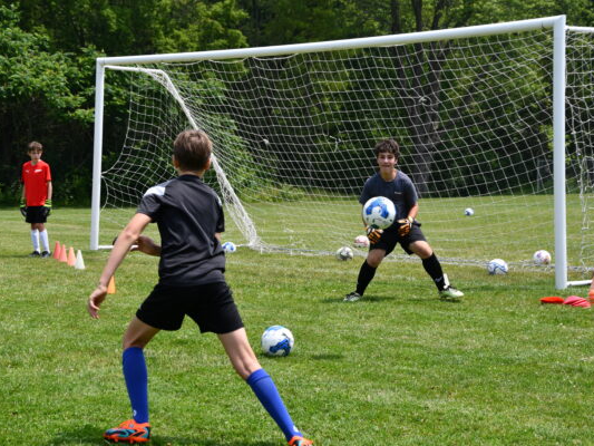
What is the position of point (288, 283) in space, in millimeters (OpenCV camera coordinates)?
(-107, 728, 10320)

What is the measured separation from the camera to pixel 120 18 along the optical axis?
1348 inches

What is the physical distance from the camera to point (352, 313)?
825 cm

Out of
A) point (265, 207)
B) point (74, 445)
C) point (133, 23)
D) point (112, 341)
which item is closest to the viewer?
point (74, 445)

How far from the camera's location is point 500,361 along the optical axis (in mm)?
6239

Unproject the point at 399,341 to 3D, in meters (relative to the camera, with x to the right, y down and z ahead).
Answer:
(0.83, 0.96, 6.94)

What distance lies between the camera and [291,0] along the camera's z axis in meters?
41.1

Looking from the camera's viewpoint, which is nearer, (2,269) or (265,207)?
(2,269)

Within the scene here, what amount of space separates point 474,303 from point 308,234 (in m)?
8.83

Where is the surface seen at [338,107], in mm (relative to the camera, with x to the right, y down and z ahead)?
(1077, -3013, 22507)

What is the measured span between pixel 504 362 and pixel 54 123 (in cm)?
2833

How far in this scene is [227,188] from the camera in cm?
1487

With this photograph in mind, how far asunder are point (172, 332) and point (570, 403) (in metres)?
3.41

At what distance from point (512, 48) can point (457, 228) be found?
19.0 ft

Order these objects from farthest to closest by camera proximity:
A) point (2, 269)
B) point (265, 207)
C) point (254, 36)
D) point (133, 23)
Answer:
point (254, 36) → point (133, 23) → point (265, 207) → point (2, 269)

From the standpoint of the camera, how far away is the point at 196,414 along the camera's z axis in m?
4.90

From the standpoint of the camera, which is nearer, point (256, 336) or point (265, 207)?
point (256, 336)

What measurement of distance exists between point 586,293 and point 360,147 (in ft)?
44.7

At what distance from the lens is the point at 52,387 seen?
543 cm

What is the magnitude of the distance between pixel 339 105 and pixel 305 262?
10.5 metres

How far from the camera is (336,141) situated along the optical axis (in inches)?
706

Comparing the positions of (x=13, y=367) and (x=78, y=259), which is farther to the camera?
(x=78, y=259)

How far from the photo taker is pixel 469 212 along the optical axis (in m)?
22.6
